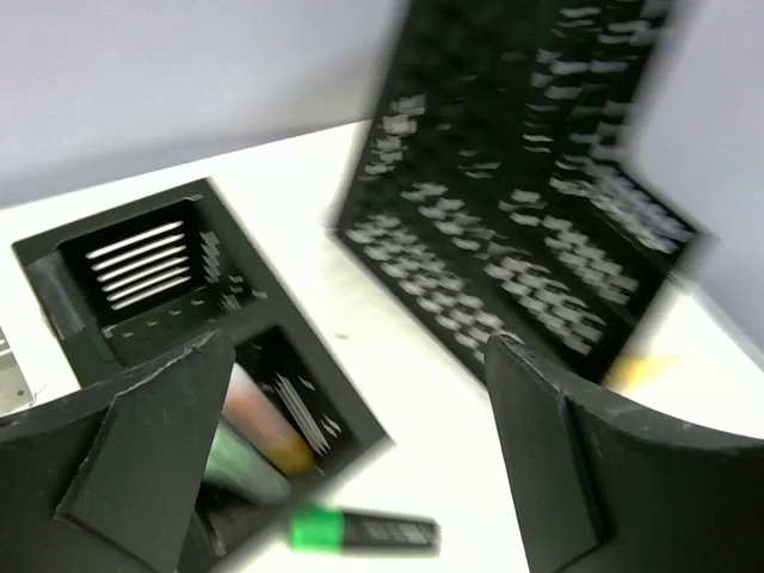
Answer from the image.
Looking at this frame, should the TCP go left to align with the light green highlighter located at 236,468? (Y/N)
=> Y
